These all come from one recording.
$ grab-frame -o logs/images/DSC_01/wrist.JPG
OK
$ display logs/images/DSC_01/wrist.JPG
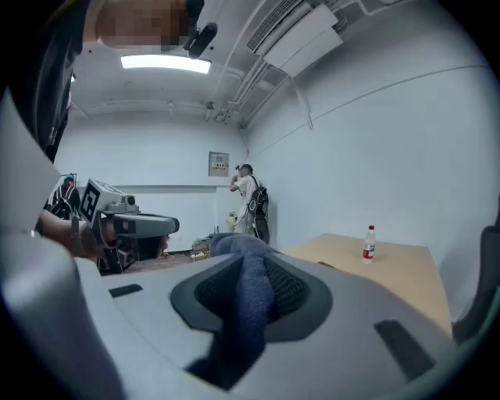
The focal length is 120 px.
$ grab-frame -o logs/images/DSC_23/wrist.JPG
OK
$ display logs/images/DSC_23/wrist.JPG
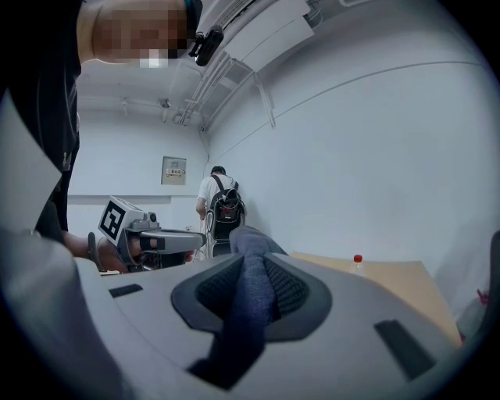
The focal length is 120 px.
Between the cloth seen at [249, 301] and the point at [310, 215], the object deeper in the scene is the point at [310, 215].
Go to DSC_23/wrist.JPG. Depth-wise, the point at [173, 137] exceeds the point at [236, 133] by 0.37 metres.
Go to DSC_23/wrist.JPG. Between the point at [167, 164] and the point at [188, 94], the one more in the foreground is the point at [188, 94].
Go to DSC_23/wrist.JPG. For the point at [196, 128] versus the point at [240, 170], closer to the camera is the point at [240, 170].
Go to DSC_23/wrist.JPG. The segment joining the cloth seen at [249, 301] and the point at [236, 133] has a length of 2.05 metres.
